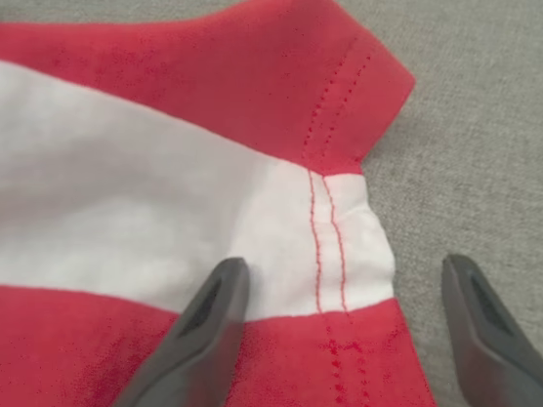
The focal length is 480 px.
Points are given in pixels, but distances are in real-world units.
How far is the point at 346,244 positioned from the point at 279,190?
22 millimetres

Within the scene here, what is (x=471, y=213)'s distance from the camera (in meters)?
0.113

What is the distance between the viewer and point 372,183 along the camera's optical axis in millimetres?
125

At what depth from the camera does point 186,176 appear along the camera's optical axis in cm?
11.2

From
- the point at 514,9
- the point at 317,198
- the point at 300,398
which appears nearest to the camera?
the point at 300,398

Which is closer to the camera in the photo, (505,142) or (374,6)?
(505,142)

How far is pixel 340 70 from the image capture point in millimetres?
119

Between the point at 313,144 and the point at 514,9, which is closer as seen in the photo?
the point at 313,144

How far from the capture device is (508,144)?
0.123m

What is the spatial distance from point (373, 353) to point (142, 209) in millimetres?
59

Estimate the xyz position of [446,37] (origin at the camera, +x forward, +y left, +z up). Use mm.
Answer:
(154, -57, 55)

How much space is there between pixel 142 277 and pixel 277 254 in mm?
29

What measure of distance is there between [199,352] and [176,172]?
0.044m

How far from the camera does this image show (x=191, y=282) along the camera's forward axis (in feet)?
0.357

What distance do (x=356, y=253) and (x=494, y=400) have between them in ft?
0.148

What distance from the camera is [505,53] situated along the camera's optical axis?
145 millimetres

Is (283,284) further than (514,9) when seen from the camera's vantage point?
No

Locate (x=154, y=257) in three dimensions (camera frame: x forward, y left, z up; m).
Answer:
(0.108, 0.025, -0.012)

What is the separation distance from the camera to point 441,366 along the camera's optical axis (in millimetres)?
94

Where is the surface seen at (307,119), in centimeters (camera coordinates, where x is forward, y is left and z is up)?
(12.2, -0.9, 2.1)

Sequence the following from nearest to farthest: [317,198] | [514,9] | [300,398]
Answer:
1. [300,398]
2. [317,198]
3. [514,9]

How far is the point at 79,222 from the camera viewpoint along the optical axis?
0.107 meters

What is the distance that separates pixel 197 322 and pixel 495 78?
112 mm
